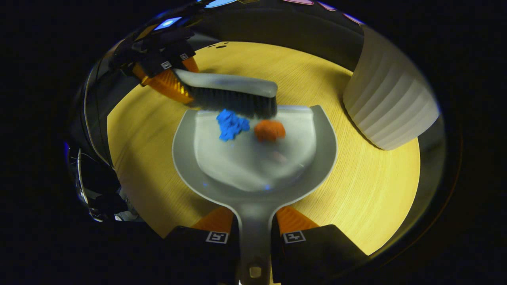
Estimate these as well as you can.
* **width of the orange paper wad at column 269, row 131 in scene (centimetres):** 4.1
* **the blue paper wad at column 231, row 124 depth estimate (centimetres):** 16.9
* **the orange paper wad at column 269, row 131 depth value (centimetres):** 15.8
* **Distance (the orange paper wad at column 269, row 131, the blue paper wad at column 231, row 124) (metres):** 0.053
